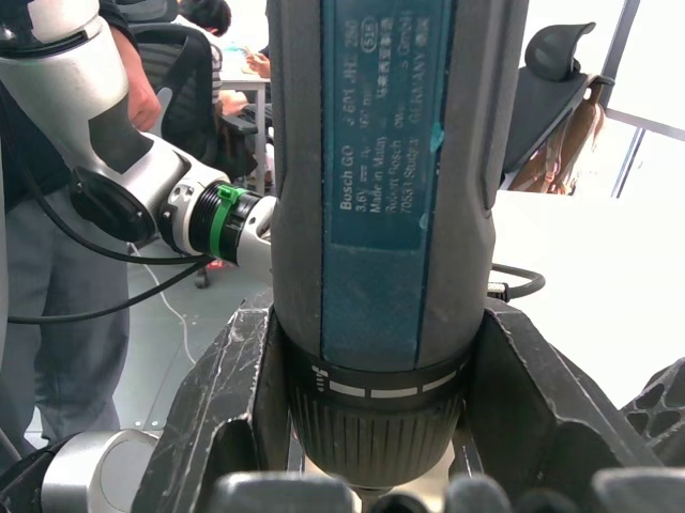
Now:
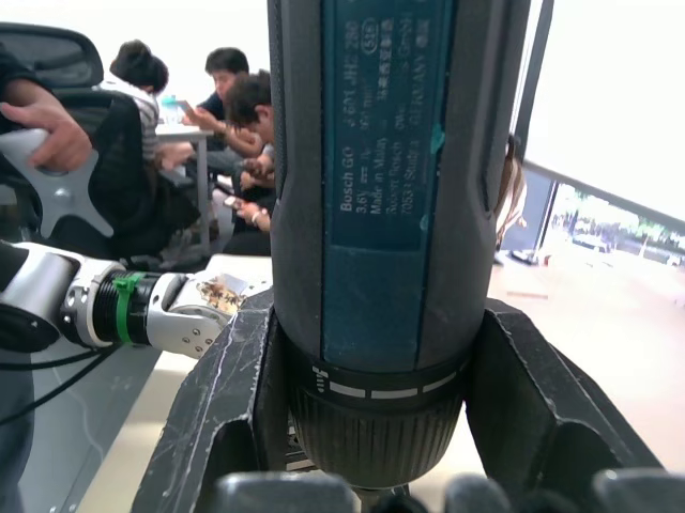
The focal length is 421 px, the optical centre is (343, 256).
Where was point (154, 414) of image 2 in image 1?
hidden
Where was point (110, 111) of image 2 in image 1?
[184, 48]
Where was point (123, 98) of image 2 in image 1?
[197, 35]
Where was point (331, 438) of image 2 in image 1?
on the gripper
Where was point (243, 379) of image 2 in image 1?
on the gripper
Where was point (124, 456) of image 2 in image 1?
hidden
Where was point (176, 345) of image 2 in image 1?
hidden
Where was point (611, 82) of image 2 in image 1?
out of view
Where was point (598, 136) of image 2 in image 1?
out of view
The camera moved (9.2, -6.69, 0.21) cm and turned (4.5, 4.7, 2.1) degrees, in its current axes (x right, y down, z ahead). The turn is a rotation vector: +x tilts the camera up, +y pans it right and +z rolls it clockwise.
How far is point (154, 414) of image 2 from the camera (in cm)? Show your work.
Same point in image 1: hidden, so can't triangulate
Estimated depth ≈ 34.4 cm
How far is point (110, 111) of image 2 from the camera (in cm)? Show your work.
Same point in image 1: (184, 48)
Lens distortion: small
Corrected for the turn = (184, 48) rotated by (-4.5, -4.7, -2.1) degrees = (143, 88)
Disparity in x = 143 − 110 = 33 px
Pixels from centre = 143 − 343 = -200 px
Depth = (focal length × move right − pixels from centre × move ahead) ÷ disparity = (421 × 9.2 − (-200) × 0.21) ÷ 33 = (3873.2 − (-42)) ÷ 33 = 3915.2 ÷ 33 = 118.6 cm
